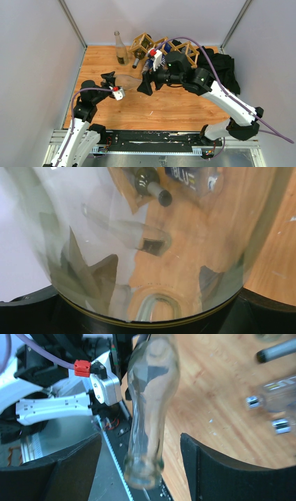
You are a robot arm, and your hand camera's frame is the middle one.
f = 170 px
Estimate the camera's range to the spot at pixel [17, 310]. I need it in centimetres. 5.5 centimetres
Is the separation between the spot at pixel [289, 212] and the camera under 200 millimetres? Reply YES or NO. NO
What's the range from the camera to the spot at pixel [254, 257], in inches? 12.3 inches
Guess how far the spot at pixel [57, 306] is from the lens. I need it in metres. 0.078 metres
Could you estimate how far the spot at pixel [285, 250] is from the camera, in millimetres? 273 millimetres
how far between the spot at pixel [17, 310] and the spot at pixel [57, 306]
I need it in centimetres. 2.4 centimetres
